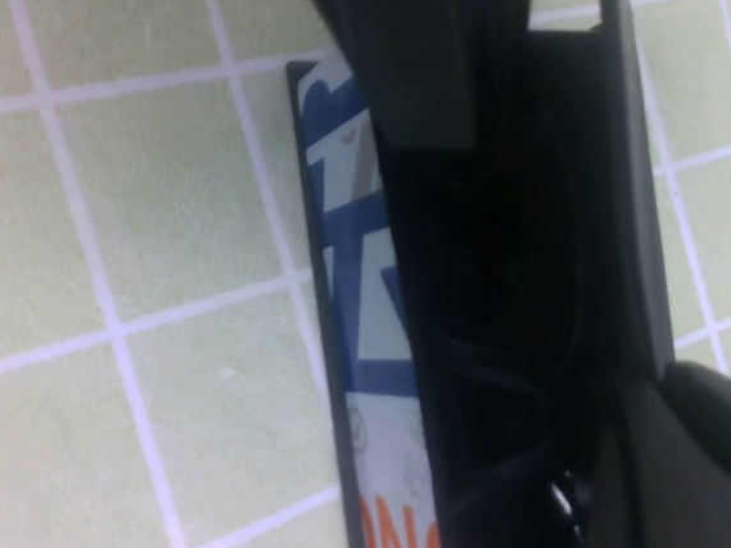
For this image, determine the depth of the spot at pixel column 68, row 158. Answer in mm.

Approximately 156 millimeters

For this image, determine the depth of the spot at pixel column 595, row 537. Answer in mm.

Approximately 112 millimeters

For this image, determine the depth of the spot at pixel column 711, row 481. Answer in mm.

Approximately 80 millimeters

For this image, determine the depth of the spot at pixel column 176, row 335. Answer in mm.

Approximately 162 millimeters

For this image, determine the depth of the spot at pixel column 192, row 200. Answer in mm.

Approximately 165 millimeters

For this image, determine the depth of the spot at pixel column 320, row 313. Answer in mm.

Approximately 174 millimeters

